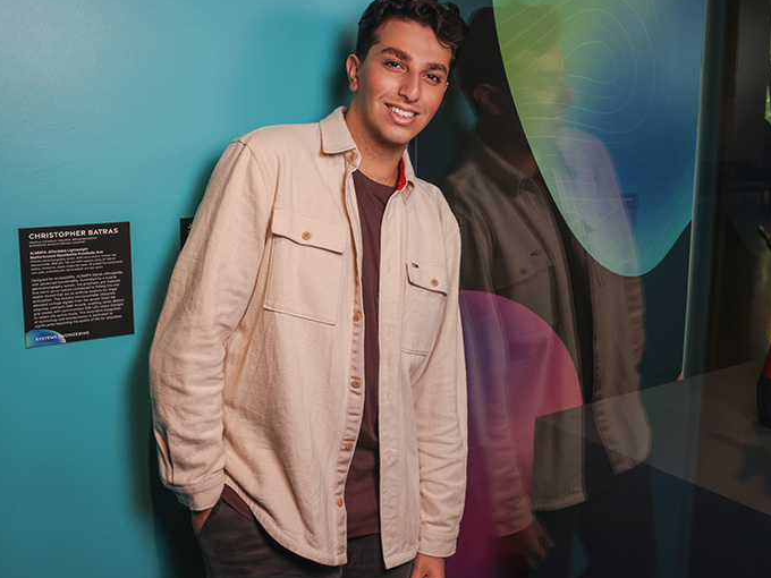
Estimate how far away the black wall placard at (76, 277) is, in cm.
173.8
